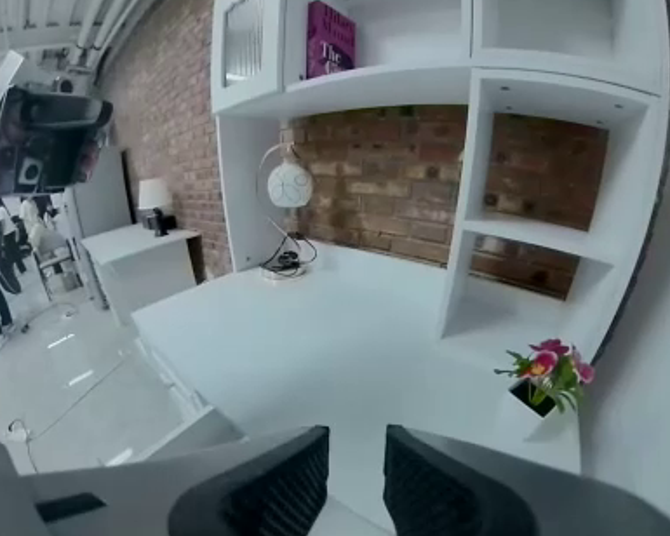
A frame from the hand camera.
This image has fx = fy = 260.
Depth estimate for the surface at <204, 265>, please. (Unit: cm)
176.8
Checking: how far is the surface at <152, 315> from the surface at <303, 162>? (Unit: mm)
735
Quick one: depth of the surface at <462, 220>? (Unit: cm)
41.9
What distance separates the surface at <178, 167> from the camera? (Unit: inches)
63.8
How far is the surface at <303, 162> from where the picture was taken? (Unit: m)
0.994
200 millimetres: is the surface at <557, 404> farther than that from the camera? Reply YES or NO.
YES.
